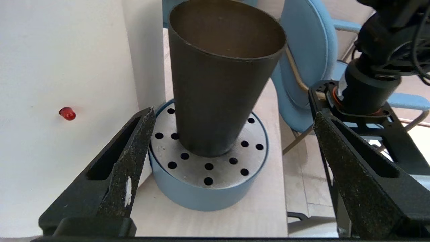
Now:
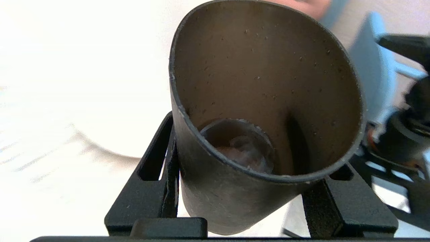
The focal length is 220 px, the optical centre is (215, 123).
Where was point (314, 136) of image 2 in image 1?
on the gripper
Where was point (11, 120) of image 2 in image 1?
out of view
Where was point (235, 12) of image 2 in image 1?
moved
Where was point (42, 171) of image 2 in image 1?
out of view
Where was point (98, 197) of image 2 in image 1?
out of view
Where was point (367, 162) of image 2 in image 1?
[344, 125]
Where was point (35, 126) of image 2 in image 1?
out of view
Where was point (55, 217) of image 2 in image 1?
out of view
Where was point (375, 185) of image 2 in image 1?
hidden
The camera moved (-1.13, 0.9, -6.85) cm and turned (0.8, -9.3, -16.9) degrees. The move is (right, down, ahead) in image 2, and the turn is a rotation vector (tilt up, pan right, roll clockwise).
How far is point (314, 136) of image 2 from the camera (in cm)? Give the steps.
In image 1: it moves with the camera, so can't triangulate
Estimated depth ≈ 8.5 cm
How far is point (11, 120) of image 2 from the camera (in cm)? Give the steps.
In image 1: out of view, so can't triangulate
Estimated depth ≈ 29.8 cm
